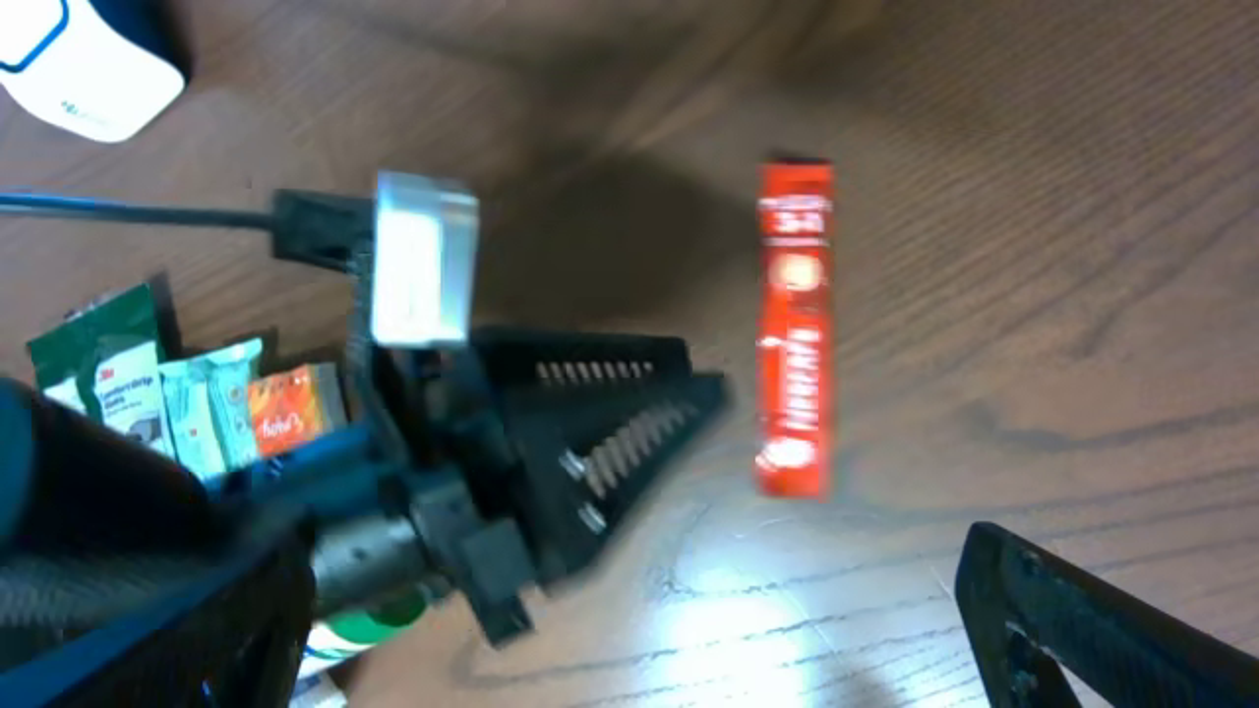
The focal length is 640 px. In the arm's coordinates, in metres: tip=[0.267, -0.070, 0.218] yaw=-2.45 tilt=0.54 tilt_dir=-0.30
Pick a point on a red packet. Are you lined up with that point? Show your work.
Red packet: at (797, 207)
Going straight down, the gripper lands at: (773, 432)
Gap right in the image ≈ 0.012 m
Gap up in the image ≈ 0.109 m
Image right, in the arm's axes = (cos(yaw), sin(yaw)) = (cos(-2.45), sin(-2.45)) = (-0.770, -0.638)
Image up, in the arm's axes = (-sin(yaw), cos(yaw)) = (0.638, -0.770)
Move = gap right * image right + gap up * image up = 0.012 * (-0.770, -0.638) + 0.109 * (0.638, -0.770) = (0.060, -0.092) m
New position = tip + move = (0.267, -0.070) + (0.060, -0.092) = (0.327, -0.162) m
Distance to move = sqrt(0.060^2 + (-0.092)^2) = 0.110 m
Lined up (within 0.02 m)? 0.110 >= 0.02, so no
